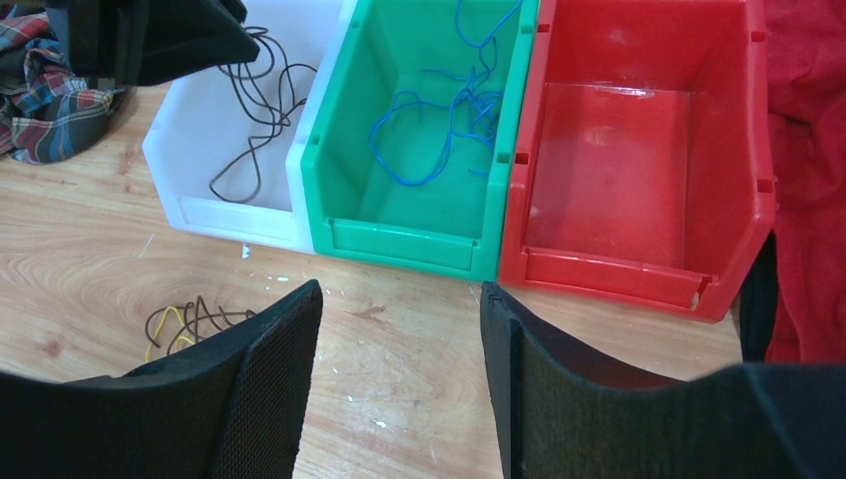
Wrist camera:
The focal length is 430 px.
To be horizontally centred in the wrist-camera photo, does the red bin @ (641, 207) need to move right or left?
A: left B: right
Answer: A
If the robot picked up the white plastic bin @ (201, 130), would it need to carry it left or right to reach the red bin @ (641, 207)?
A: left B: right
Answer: B
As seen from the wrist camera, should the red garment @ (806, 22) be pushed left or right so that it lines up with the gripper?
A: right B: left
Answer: B
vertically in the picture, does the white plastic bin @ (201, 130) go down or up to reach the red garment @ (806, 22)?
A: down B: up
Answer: B
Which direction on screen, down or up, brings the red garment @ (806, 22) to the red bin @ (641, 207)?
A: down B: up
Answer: A
